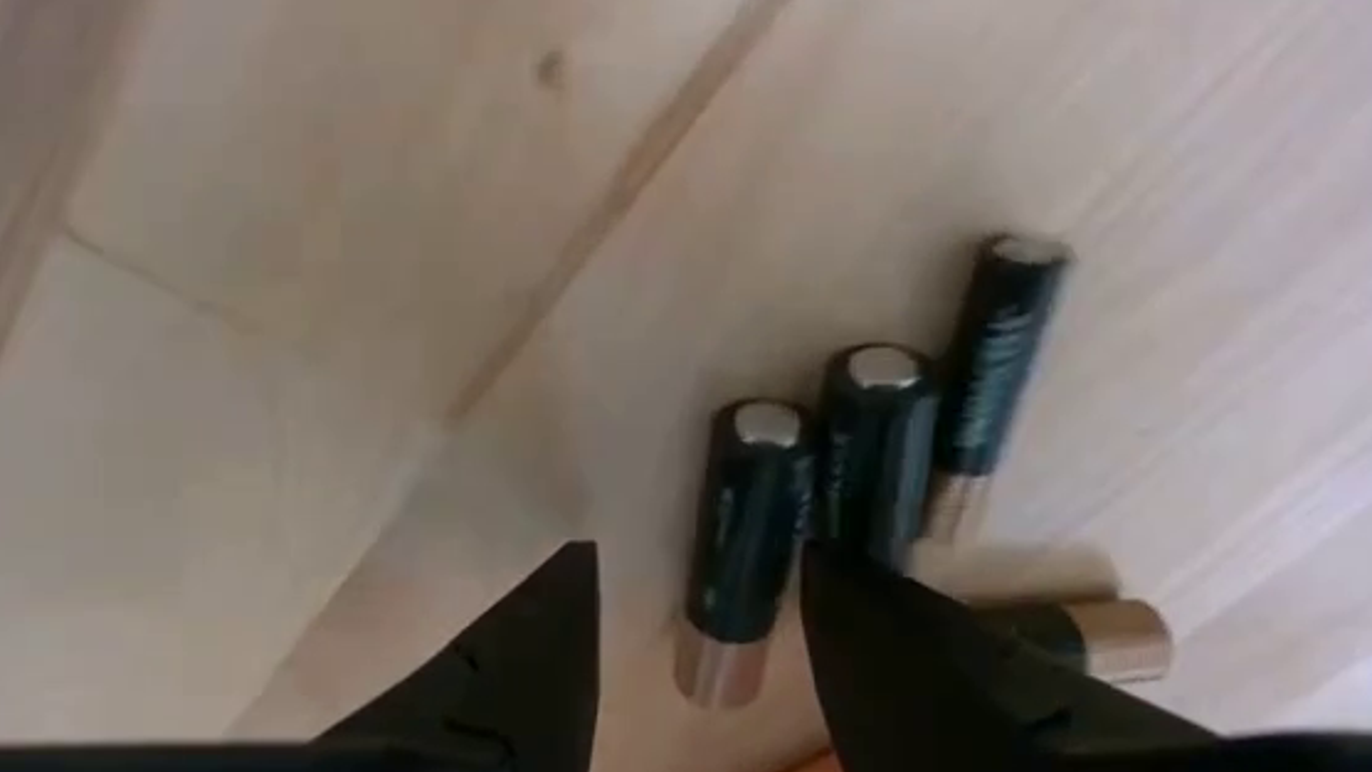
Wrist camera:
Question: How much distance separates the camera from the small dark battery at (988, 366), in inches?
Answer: Its depth is about 3.9 in.

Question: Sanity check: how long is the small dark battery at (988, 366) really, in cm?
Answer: Roughly 4.2 cm at its longest.

